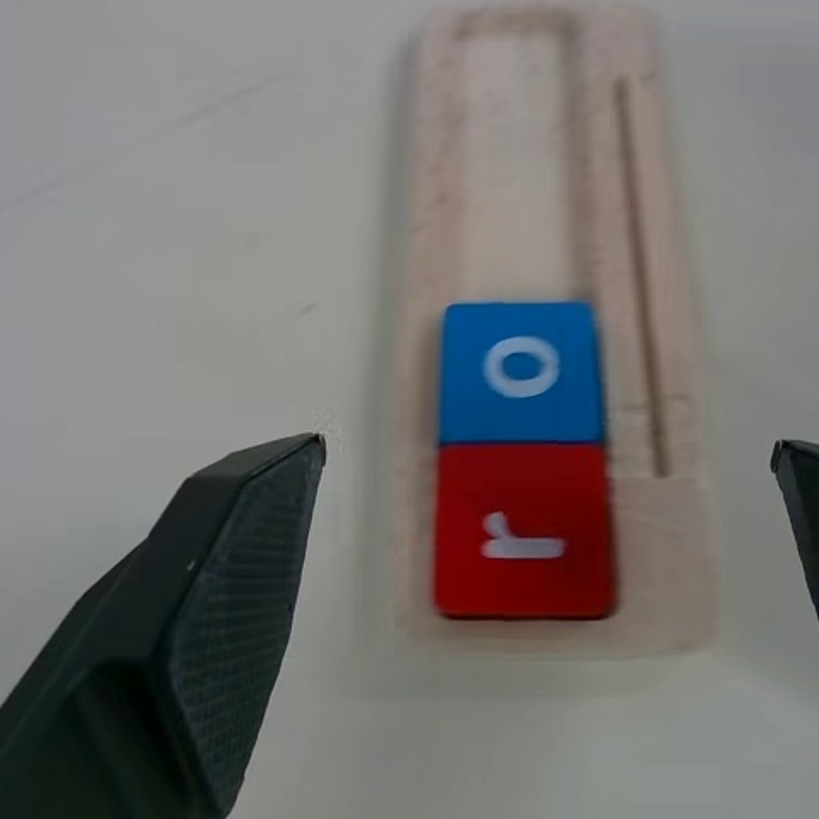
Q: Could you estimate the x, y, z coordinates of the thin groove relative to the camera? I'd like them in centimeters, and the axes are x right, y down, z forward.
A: (3.2, -5.8, 17.1)
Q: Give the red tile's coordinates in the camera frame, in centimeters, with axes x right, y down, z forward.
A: (0.4, 2.5, 12.3)
